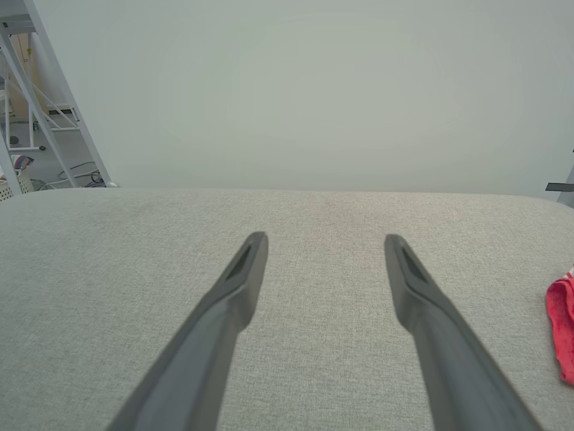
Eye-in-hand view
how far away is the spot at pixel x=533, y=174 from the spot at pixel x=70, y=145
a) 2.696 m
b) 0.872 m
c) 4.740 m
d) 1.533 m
a) 2.696 m

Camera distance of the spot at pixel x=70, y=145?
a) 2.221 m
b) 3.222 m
a) 2.221 m

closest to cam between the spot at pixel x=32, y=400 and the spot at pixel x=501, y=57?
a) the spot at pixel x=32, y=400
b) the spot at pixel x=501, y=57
a) the spot at pixel x=32, y=400

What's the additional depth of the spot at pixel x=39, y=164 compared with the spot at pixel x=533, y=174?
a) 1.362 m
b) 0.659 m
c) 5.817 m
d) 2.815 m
a) 1.362 m

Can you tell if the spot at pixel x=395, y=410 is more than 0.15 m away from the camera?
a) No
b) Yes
b) Yes

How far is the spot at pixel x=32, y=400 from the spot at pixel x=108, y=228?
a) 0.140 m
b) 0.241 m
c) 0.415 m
b) 0.241 m

